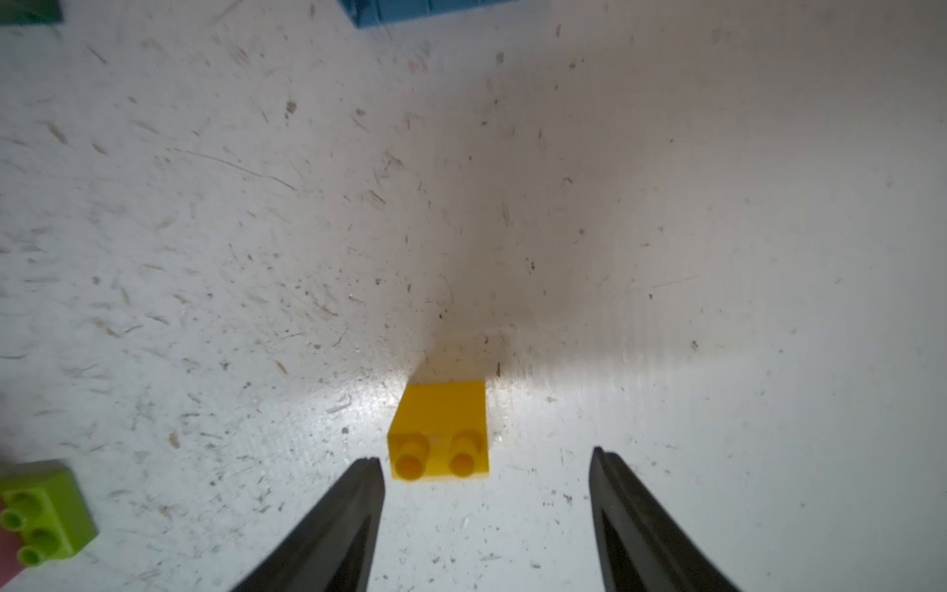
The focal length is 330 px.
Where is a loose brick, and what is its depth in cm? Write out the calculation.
Location: (438, 431)
Opposite edges: (387, 434), (486, 429)
Size in pixels = sqrt((486 - 387)**2 + (434 - 429)**2) = 99 px
Physical size ~ 3.2 cm
Distance = focal length * physical size / size in pixels = 330 * 3.2 / 99 = 10.7 cm
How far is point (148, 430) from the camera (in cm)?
13.2
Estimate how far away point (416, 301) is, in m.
0.127
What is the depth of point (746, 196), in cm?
12.6
